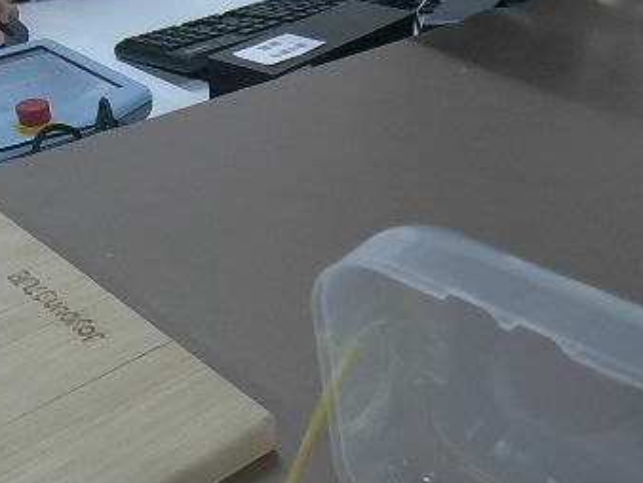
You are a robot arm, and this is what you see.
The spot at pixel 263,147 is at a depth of 56.7 cm.
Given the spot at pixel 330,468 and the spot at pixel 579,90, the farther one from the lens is the spot at pixel 579,90.
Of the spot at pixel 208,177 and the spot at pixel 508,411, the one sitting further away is the spot at pixel 208,177.
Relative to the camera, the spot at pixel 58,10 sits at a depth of 118.5 cm.
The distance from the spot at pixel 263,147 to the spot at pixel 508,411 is 37.3 cm.
